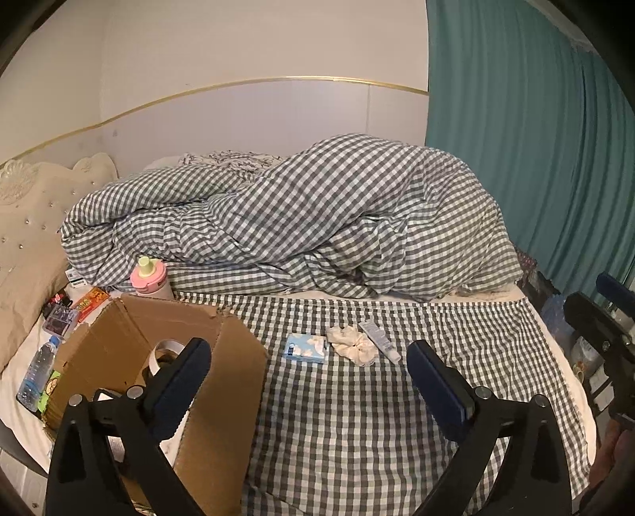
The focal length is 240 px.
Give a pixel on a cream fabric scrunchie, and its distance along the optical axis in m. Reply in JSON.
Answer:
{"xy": [353, 344], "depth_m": 0.412}

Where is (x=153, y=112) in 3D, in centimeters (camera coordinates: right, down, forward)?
(-93.4, -96.3, 101.4)

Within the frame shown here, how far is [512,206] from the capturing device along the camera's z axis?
1280 millimetres

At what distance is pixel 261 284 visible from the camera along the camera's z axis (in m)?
0.55

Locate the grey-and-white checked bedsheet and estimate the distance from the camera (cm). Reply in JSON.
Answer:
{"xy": [357, 429], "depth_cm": 31.2}

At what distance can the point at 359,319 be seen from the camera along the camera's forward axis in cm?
50.1

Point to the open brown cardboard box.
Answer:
[167, 357]

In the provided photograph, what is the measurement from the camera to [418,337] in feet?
1.47

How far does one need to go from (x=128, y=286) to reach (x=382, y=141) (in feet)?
2.43

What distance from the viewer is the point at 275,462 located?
265 millimetres

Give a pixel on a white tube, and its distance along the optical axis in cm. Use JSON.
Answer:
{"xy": [379, 340], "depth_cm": 44.5}

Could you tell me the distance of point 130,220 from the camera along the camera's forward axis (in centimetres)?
49.8

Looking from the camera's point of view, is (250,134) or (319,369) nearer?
(319,369)

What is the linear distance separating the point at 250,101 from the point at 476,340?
54.04 inches

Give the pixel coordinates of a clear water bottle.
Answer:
(38, 373)

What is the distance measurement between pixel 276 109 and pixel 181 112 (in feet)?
1.83

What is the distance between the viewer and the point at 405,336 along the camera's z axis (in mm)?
458

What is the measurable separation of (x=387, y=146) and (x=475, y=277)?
376 millimetres

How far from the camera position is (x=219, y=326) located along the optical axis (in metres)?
0.33

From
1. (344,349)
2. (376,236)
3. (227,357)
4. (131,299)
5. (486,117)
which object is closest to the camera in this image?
(227,357)

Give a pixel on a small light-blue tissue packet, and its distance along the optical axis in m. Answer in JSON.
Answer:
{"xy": [306, 348], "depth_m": 0.421}

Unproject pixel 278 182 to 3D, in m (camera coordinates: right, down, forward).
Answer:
(-0.058, -0.170, 0.444)

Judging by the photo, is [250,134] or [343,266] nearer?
[343,266]
